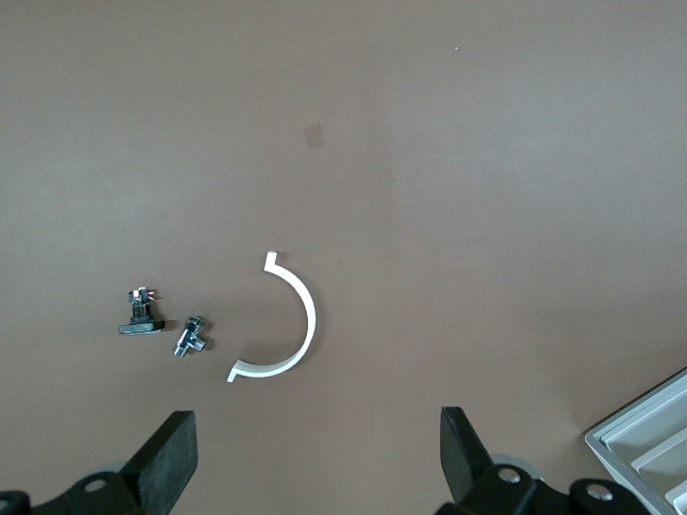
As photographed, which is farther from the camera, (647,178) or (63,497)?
(647,178)

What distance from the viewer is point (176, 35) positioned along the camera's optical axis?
55.5 cm

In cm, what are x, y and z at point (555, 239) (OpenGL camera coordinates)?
(28.0, 3.0, -55.6)

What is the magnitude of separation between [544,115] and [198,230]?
49.3 centimetres

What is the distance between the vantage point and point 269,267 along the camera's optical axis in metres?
0.58

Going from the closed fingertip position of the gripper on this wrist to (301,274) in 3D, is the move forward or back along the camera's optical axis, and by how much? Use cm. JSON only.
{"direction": "forward", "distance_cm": 42.0}

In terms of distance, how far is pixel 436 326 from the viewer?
0.58 m

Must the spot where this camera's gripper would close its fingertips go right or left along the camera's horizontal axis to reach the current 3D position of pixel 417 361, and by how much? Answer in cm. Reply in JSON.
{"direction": "right", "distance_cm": 11.0}

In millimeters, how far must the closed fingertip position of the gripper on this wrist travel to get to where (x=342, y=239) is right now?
421

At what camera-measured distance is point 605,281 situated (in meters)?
0.56

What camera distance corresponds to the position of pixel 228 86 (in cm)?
55.9

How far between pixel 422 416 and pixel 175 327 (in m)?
0.38

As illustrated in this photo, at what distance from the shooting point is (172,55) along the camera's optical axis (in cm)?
55.9

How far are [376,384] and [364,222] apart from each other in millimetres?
232

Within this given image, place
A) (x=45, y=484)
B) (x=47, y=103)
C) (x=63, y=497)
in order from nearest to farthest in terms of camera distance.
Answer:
(x=63, y=497) < (x=47, y=103) < (x=45, y=484)

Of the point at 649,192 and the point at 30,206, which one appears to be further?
the point at 30,206

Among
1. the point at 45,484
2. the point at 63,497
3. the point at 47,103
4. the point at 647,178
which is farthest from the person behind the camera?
the point at 45,484

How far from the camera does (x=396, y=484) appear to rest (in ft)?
2.01

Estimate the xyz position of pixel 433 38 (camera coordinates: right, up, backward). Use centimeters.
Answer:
(11.2, 29.0, -53.5)

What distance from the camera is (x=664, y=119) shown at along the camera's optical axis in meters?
0.53

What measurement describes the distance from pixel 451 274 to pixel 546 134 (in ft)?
0.72

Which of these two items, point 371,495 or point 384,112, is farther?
point 371,495

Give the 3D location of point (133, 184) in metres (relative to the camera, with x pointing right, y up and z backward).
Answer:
(-0.301, 0.111, -0.584)

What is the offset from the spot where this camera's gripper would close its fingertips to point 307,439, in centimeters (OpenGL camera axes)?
(-4.8, -20.0, -44.9)

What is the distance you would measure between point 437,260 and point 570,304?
191mm

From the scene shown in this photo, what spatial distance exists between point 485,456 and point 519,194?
496 millimetres

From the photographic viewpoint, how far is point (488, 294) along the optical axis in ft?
1.87
